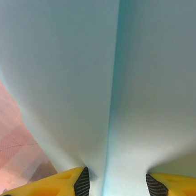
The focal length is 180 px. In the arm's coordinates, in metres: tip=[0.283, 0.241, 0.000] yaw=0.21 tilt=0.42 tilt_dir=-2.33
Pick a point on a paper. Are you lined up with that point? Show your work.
Paper: at (166, 86)
Where the gripper would land: (121, 176)
Offset right in the picture: about 0.015 m
Offset up in the picture: about 0.061 m
Picture right, in the arm's axes = (cos(yaw), sin(yaw)) = (cos(0.21), sin(0.21)) = (0.978, 0.208)
Picture up, in the arm's axes = (-sin(yaw), cos(yaw)) = (-0.208, 0.978)
Move = offset right * picture right + offset up * picture up = 0.015 * (0.978, 0.208) + 0.061 * (-0.208, 0.978) = (0.002, 0.063) m
Goal = tip + move = (0.283, 0.241) + (0.002, 0.063) = (0.285, 0.304) m
Length of the move = sqrt(0.002^2 + 0.063^2) = 0.063 m
Lined up (within 0.02 m)? 0.063 >= 0.02, so no
